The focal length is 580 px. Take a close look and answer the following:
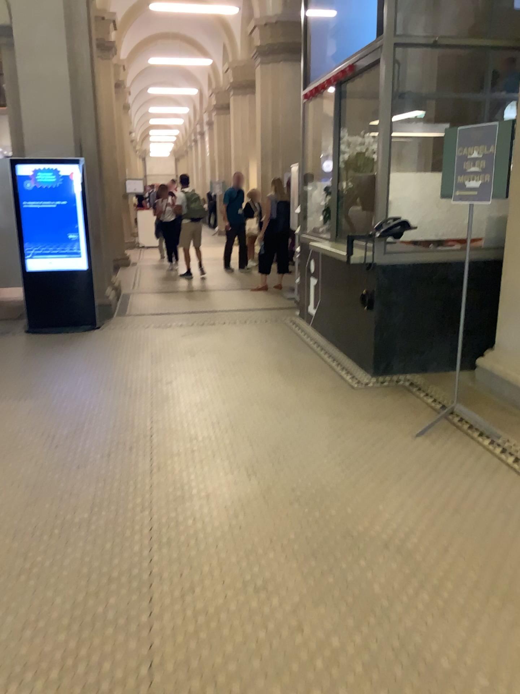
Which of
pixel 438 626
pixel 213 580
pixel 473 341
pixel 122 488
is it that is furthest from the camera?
pixel 473 341

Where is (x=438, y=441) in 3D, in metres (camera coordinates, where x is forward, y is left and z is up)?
(3.44, -1.07, -0.61)

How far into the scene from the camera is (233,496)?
9.36 feet

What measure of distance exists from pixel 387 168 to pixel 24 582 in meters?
3.63

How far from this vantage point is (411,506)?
2.74m

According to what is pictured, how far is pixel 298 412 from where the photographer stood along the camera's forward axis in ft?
12.9

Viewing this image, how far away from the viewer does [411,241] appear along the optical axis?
4.52 metres

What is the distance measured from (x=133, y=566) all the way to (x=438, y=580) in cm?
120

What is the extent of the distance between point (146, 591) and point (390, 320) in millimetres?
3079

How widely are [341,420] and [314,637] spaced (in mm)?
1927

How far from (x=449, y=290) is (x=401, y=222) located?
0.69 meters

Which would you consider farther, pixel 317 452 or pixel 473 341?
pixel 473 341

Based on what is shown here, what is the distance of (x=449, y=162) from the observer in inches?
130

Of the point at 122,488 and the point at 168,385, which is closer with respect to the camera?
the point at 122,488

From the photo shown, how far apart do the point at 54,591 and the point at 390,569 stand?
1.30 m

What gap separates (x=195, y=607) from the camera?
2.09 meters

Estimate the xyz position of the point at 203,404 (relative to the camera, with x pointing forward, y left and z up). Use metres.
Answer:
(4.07, 0.39, -0.45)

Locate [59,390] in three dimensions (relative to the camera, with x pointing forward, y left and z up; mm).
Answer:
(4348, 1497, -383)

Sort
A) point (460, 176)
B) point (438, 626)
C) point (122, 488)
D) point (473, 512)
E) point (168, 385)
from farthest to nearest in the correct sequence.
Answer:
point (168, 385) > point (460, 176) > point (122, 488) > point (473, 512) > point (438, 626)

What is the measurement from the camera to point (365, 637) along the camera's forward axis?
6.40 feet

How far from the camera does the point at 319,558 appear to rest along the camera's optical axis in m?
2.37

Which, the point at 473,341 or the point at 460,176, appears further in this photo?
the point at 473,341

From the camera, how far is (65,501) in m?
2.81
